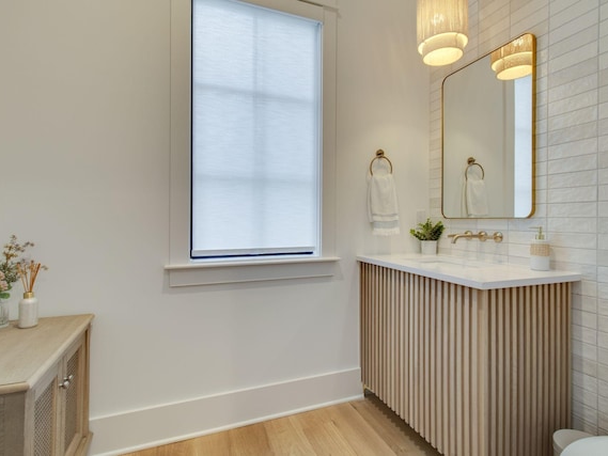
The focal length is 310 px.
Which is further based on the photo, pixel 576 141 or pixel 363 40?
pixel 363 40

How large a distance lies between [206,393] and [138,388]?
0.34m

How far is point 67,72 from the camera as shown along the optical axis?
151cm

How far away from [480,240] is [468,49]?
4.00 ft

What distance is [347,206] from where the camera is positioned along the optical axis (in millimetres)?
2024

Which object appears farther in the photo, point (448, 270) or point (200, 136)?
point (200, 136)

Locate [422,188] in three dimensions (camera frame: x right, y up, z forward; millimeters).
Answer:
(862, 288, 2226)

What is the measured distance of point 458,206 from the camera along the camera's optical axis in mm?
1986

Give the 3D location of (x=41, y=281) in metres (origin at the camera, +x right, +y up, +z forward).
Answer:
(-1.22, -0.25, 1.49)

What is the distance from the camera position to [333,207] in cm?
197

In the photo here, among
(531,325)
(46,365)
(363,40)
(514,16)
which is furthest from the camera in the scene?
(363,40)

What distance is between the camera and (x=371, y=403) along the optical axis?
1.99 metres

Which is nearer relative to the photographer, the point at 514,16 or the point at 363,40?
the point at 514,16

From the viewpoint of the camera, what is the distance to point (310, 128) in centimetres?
196

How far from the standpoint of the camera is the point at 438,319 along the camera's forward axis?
1.43 m

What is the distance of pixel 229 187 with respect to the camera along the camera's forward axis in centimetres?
179

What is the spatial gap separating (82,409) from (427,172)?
242 cm

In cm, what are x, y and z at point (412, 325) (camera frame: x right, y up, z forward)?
(57, -51, 160)

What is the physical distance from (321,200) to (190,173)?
2.52 ft

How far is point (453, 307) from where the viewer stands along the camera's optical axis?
1.35m

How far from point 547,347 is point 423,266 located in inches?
24.3

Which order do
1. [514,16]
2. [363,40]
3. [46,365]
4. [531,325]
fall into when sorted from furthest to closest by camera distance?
[363,40]
[514,16]
[531,325]
[46,365]

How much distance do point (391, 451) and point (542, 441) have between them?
2.20 ft
